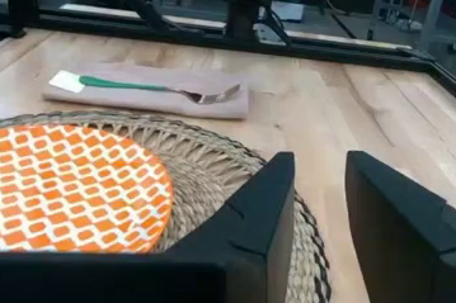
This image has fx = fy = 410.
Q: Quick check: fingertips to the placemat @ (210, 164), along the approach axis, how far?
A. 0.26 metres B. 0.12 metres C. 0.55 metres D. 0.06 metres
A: A
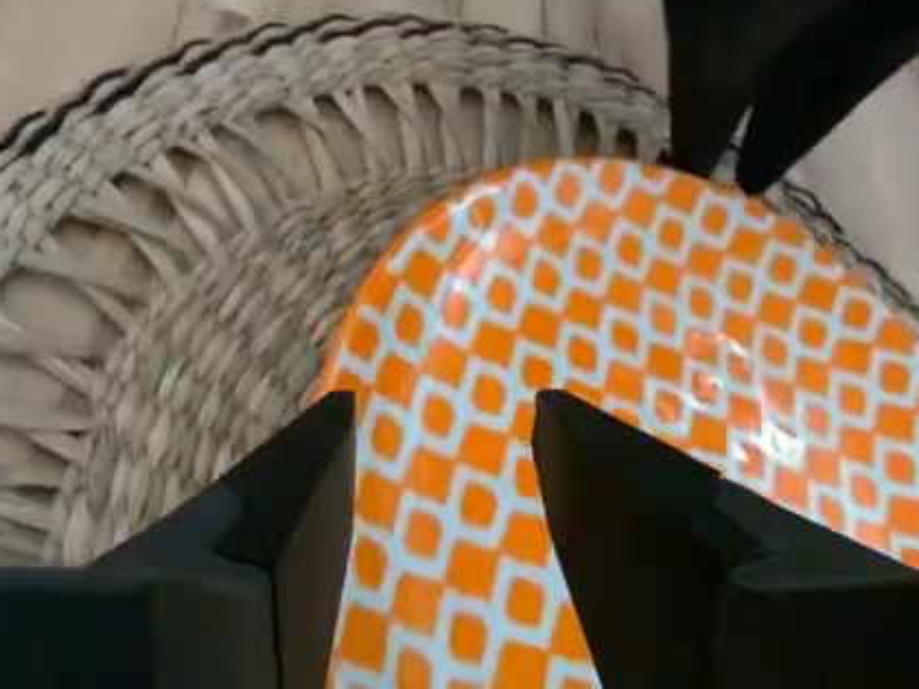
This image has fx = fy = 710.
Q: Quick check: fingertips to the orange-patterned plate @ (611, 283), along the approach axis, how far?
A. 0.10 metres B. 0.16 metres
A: A
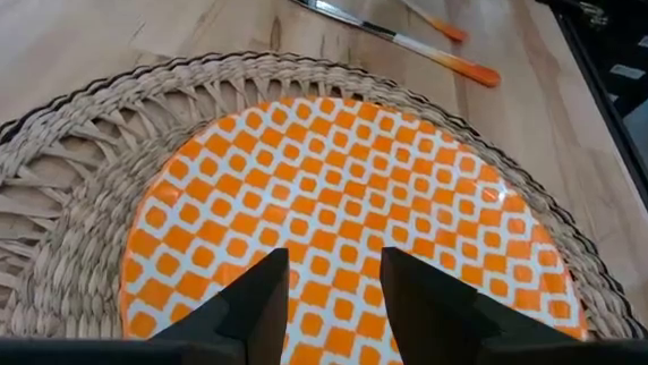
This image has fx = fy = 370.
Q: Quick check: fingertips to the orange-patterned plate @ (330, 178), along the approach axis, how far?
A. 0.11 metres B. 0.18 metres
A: A
